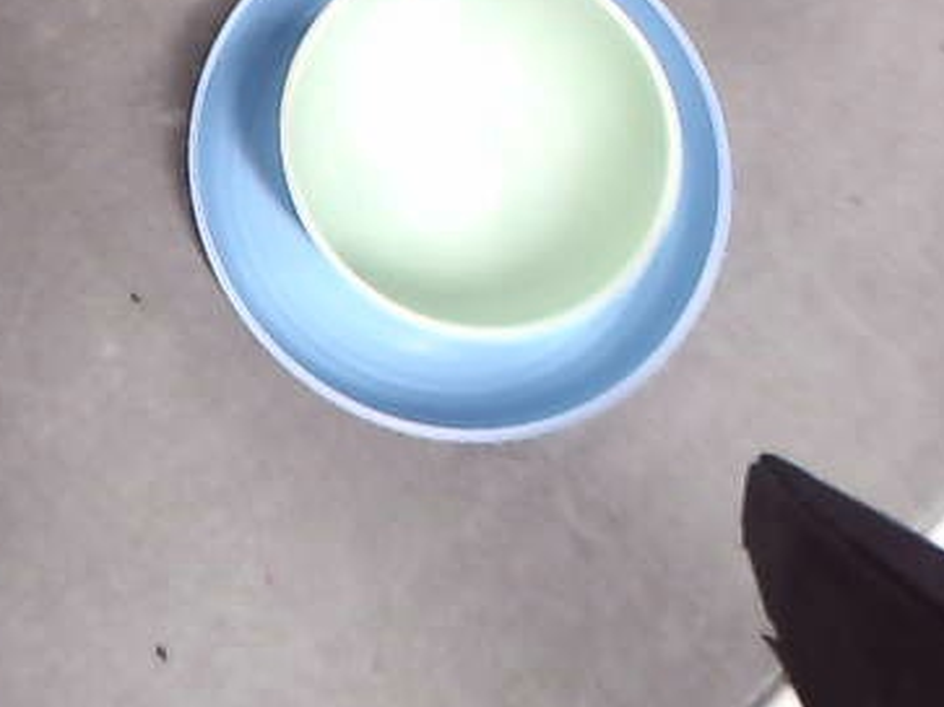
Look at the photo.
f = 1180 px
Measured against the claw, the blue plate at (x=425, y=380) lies right.
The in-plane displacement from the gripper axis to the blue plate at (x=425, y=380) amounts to 4 centimetres to the right and 14 centimetres down.
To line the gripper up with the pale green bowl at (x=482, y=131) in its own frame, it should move 6 centimetres to the right and 6 centimetres down.
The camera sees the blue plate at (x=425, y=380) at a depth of 43 centimetres.
